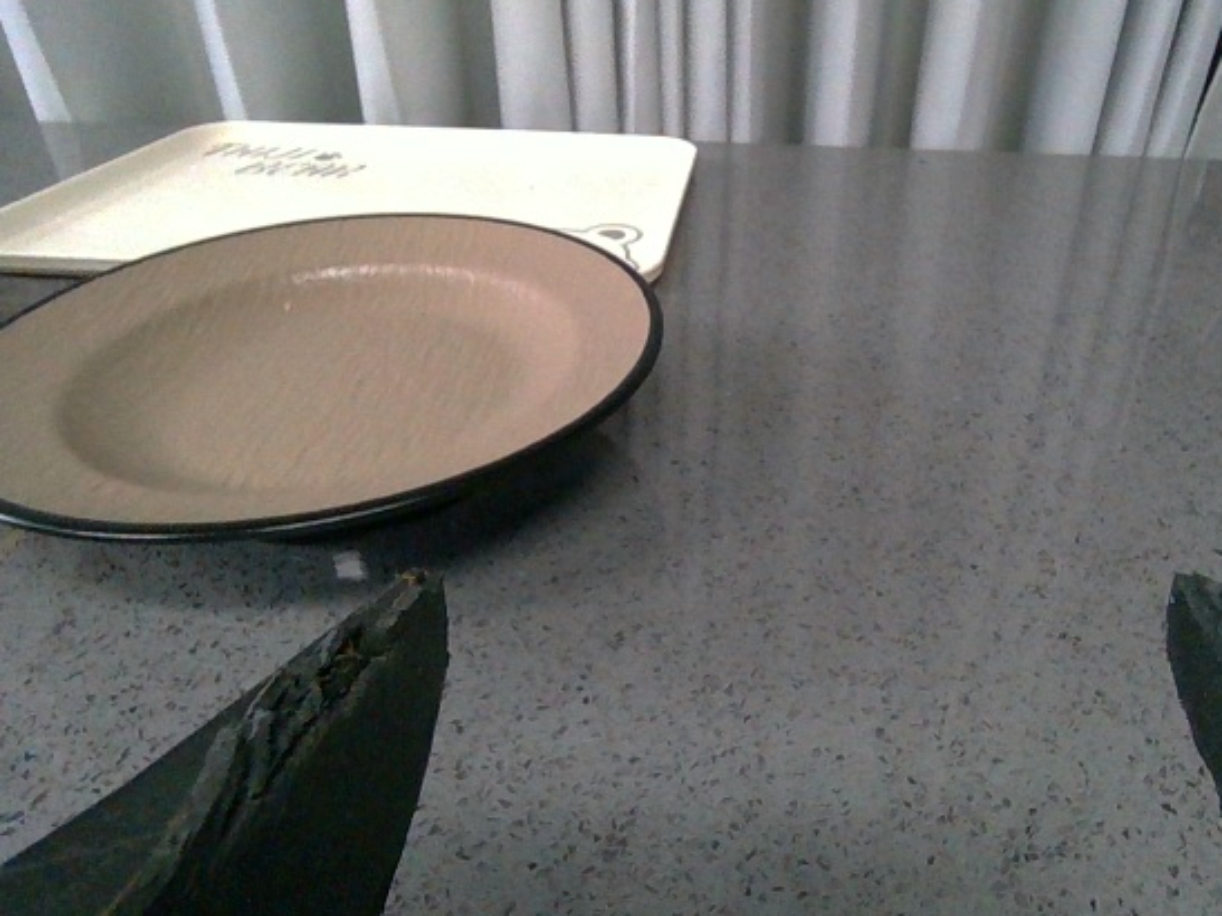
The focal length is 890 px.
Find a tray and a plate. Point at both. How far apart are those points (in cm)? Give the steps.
Tray: at (220, 177), depth ≈ 60.6 cm
Plate: at (316, 376), depth ≈ 33.1 cm
Offset across the image ≈ 23.9 cm
Depth offset = 60.6 - 33.1 = 27.5 cm
Total distance = √(offset across the image² + depth offset²) = √(23.9² + 27.5²) = 36.4 cm
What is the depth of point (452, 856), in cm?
19.4
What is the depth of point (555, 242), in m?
0.378
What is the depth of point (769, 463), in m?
0.328
